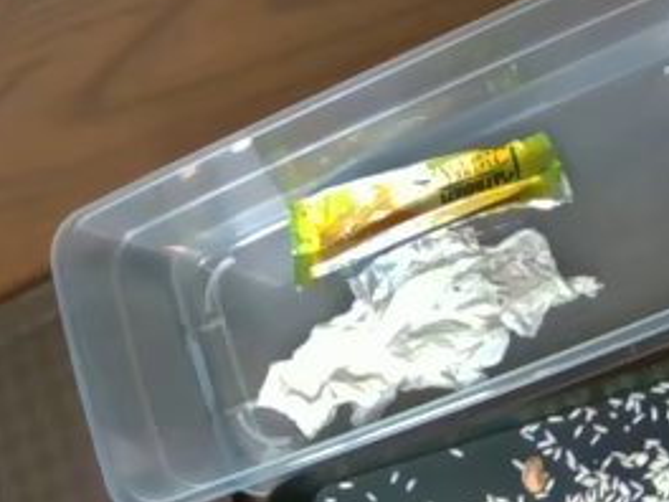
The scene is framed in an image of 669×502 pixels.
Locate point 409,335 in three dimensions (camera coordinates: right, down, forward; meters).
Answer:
(0.035, 0.039, 0.378)

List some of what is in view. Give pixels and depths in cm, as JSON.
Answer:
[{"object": "yellow-green foil wrapper", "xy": [424, 193], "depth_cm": 38.9}]

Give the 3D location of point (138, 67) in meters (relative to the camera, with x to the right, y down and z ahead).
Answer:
(-0.114, -0.108, 0.487)

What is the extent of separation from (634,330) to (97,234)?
0.777 ft

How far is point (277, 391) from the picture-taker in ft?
1.305

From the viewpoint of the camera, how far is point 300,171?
1.331 feet

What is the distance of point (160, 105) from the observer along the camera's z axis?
47.8cm

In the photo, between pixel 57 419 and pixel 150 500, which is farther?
pixel 57 419

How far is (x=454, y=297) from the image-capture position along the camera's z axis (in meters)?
0.376

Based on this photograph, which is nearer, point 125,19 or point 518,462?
point 518,462

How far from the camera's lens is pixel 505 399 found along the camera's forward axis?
1.261 ft

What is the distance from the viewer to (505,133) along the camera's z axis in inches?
15.71

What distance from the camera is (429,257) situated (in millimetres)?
383

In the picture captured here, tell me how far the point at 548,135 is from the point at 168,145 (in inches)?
8.38

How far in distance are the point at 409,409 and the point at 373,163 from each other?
0.121 metres

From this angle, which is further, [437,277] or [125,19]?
[125,19]

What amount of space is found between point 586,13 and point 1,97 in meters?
0.356

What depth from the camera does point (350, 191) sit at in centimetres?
39.8
